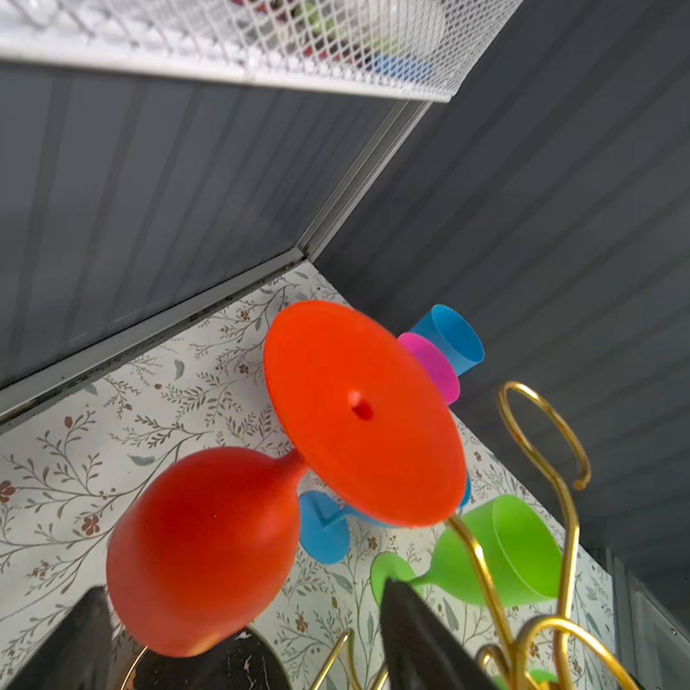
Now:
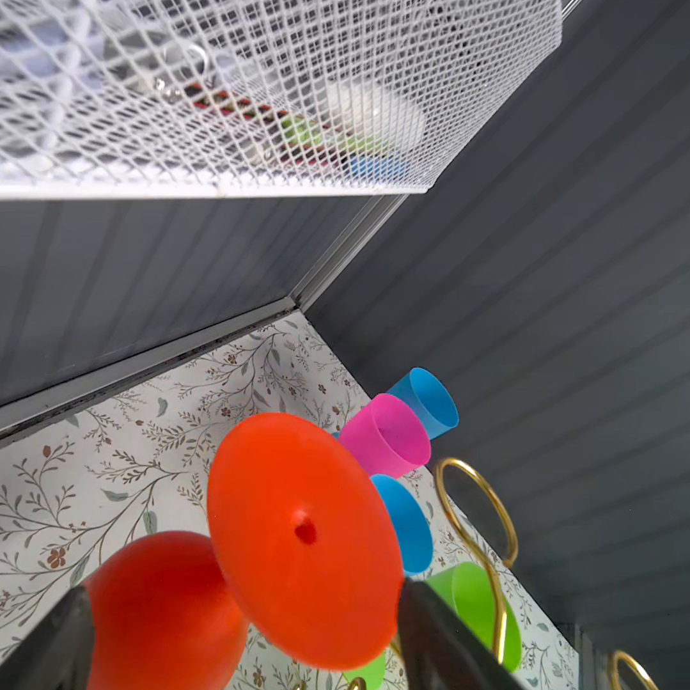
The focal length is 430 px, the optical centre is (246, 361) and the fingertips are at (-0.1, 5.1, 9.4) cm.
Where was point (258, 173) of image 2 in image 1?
[287, 54]
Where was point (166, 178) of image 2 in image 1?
[189, 46]
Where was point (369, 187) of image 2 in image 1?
[397, 86]
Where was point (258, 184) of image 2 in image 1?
[287, 69]
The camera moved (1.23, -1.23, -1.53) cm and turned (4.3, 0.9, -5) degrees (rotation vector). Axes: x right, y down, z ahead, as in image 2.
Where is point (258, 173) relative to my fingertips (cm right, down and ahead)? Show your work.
In image 1: (287, 54)
Lens distortion: small
Without the rotation = (287, 54) rotated by (-4.3, -0.9, 5) degrees = (302, 105)
Shift in y = 105 - 173 = -68 px
Pixels from centre = 105 - 361 = -256 px
Depth = (focal length * move down - pixels from centre * move ahead) / shift = (430 * (-1.23) - (-256) * (-1.53)) / (-68) = (-528.9 - 391.68) / (-68) = -920.58 / (-68) = 13.5 cm
Right of the camera ≈ 0.4 cm
Down from the camera ≈ -5.5 cm
From the fingertips = (right, down, depth) - fingertips = (0.4, -5.5, 13.5) - (-0.1, 5.1, 9.4) = (0.5, -10.6, 4.1) cm
Would closing now pinch that exact spot? no
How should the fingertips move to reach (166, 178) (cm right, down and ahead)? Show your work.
In image 1: (189, 46)
Lens distortion: small
Without the rotation = (189, 46) rotated by (-4.3, -0.9, 5) degrees = (210, 89)
Shift in y = 89 - 178 = -89 px
Pixels from centre = 89 - 361 = -272 px
Depth = (focal length * move down - pixels from centre * move ahead) / shift = (430 * (-1.23) - (-272) * (-1.53)) / (-89) = (-528.9 - 416.16) / (-89) = -945.06 / (-89) = 10.6 cm
Right of the camera ≈ -2.0 cm
Down from the camera ≈ -4.2 cm
From the fingertips = (right, down, depth) - fingertips = (-2.0, -4.2, 10.6) - (-0.1, 5.1, 9.4) = (-1.9, -9.3, 1.2) cm
Would closing now pinch that exact spot? no
